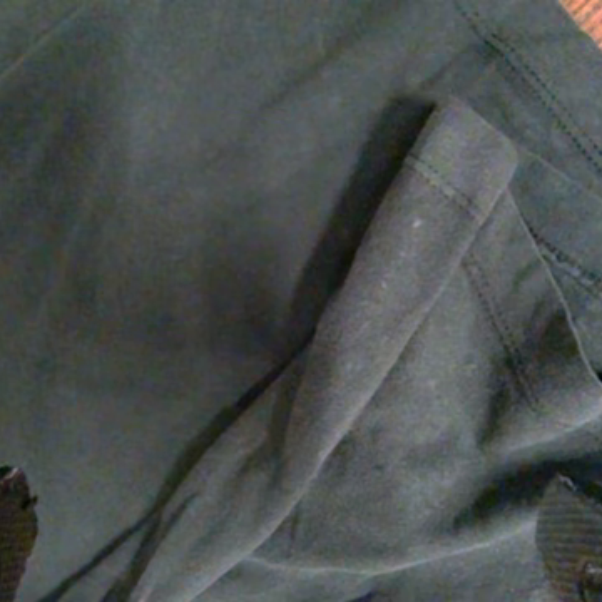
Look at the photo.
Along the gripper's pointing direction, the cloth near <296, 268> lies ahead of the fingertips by 0.13 m.
